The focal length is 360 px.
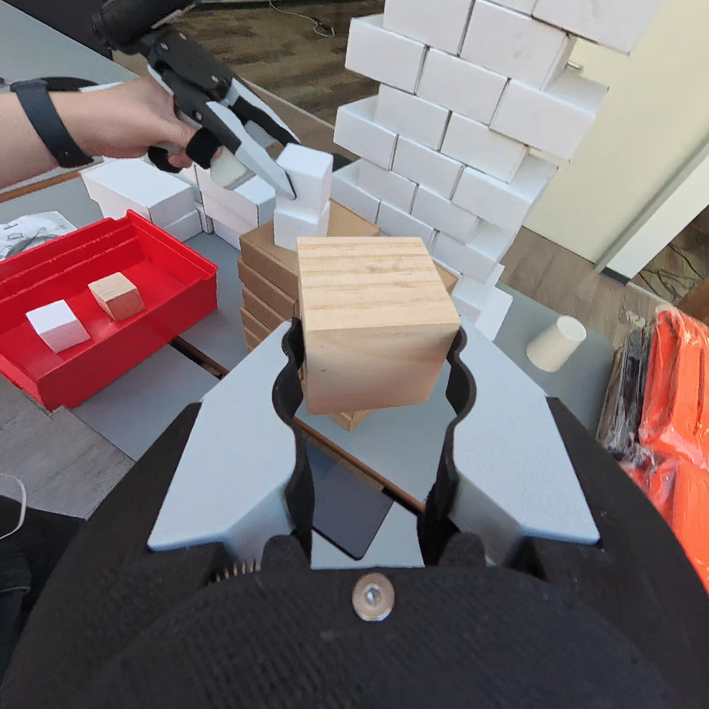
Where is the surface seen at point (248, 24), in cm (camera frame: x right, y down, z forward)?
(-112.6, -355.0, 385.5)

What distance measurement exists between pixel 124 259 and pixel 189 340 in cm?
21.2

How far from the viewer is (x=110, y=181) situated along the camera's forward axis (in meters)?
0.679

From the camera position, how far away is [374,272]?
0.417 ft

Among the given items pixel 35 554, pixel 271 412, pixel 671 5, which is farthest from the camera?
pixel 671 5

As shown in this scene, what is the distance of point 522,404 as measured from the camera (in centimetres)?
8.7

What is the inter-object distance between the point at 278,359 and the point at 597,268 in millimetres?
2772

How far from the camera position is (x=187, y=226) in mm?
753

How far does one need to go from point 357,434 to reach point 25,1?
1840 millimetres

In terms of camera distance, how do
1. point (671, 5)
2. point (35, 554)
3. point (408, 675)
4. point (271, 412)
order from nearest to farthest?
point (408, 675), point (271, 412), point (35, 554), point (671, 5)

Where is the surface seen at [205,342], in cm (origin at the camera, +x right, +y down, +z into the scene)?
(-25.5, -2.2, 63.8)

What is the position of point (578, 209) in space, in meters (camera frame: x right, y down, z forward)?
(1.433, -0.932, 2.162)

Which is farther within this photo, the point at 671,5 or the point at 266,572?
the point at 671,5

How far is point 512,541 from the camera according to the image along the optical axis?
0.062 metres

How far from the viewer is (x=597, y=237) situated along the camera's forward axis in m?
2.208

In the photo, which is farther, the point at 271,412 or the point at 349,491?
the point at 349,491

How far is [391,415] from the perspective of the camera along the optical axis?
609 millimetres

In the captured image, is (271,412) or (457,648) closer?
(457,648)

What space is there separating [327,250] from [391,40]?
466 mm

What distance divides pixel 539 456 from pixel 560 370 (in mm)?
757

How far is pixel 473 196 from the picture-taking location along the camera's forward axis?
49.1 centimetres

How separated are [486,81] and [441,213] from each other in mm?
173

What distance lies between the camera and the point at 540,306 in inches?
32.53
